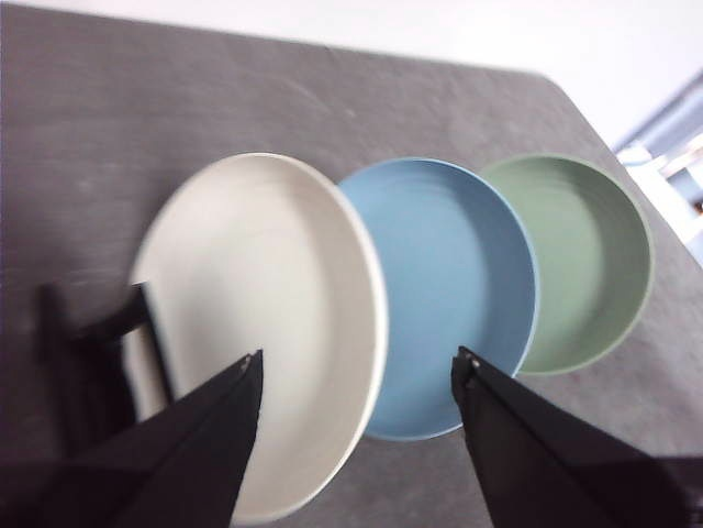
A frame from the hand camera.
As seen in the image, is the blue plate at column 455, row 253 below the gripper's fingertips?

no

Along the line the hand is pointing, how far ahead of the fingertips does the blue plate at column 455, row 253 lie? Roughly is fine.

about 224mm

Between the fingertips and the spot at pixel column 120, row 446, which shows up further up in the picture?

the fingertips

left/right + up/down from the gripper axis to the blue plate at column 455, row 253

right by 69mm and down by 46mm

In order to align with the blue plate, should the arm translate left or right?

right

